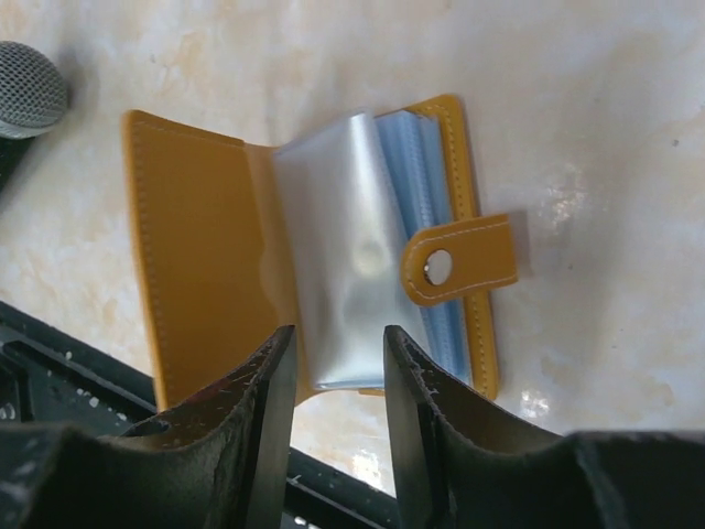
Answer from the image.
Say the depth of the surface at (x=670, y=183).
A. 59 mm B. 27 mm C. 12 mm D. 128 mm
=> D. 128 mm
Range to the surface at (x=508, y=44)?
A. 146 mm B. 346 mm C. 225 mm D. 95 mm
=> A. 146 mm
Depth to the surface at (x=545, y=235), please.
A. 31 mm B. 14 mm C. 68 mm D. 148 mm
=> D. 148 mm
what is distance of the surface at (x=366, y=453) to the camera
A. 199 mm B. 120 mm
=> A. 199 mm
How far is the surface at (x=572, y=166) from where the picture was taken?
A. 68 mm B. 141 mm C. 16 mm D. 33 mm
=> B. 141 mm
